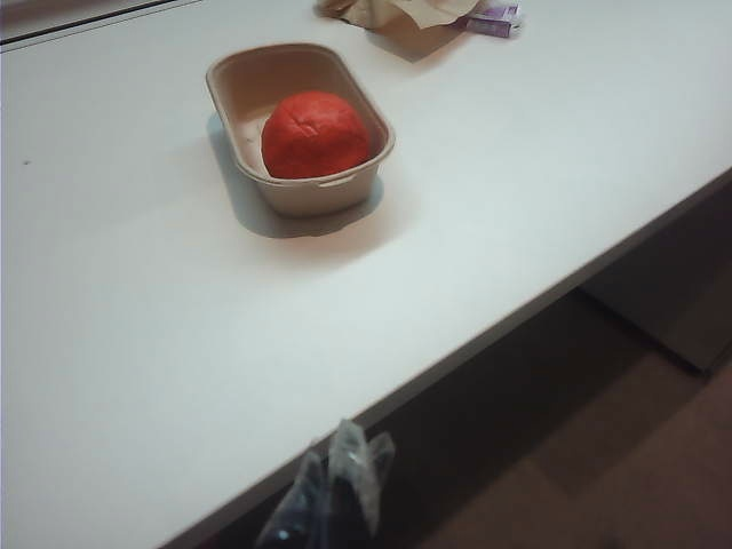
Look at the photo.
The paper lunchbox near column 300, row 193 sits 343 millimetres from the camera.
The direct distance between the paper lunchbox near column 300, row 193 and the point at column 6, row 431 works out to 211 millimetres.
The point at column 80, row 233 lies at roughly 368 millimetres from the camera.
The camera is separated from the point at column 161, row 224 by 375 millimetres.
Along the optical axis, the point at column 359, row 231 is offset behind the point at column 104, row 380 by 78 millimetres.
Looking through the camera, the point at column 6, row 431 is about 273 millimetres away.
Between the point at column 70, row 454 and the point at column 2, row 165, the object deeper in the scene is the point at column 2, row 165.
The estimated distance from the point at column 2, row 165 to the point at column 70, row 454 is 276 millimetres.
